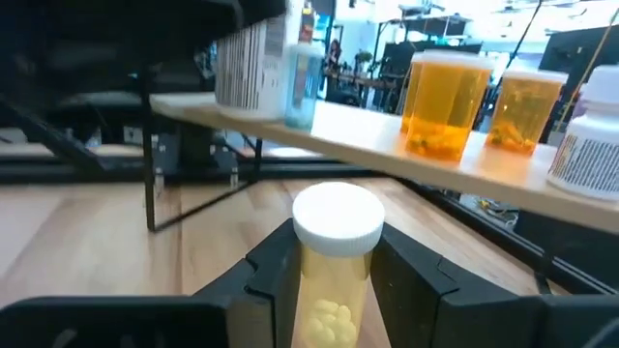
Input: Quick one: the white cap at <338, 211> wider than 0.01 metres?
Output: Yes.
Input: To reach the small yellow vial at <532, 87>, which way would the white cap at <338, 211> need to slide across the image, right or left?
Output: Right.
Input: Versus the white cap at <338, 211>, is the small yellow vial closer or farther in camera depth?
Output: Farther.
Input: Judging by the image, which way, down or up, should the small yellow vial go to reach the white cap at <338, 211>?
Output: Down.
